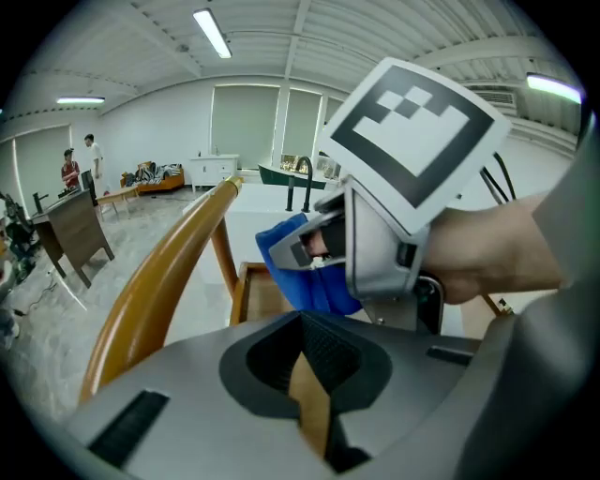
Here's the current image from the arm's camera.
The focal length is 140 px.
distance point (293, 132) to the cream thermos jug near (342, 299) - Not in view.
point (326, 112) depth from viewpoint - 2.75 m.
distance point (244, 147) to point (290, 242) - 3.88 m.
